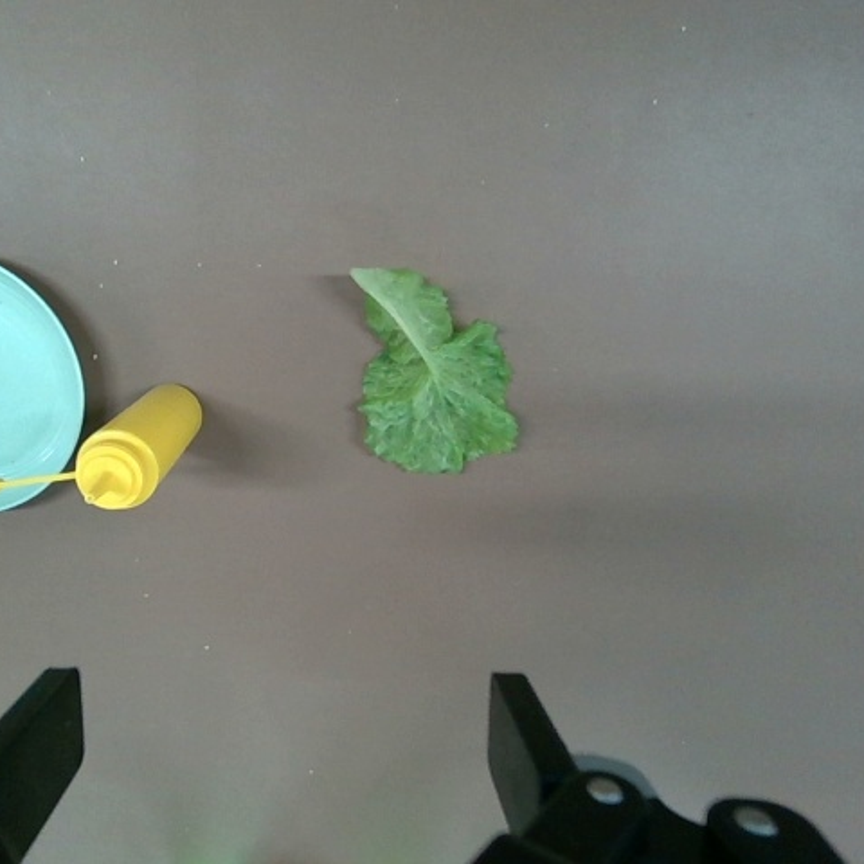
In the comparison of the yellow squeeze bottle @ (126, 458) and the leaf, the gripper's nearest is the yellow squeeze bottle.
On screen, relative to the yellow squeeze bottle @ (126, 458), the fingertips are lower.
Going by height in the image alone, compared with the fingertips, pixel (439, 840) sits lower.
